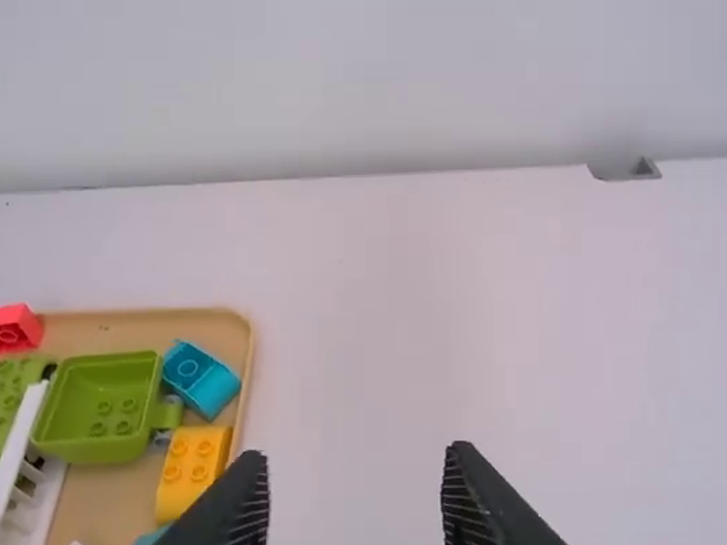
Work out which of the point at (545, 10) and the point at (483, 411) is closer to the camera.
The point at (483, 411)
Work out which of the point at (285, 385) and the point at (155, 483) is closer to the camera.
The point at (155, 483)
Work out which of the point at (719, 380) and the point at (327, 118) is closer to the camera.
The point at (719, 380)
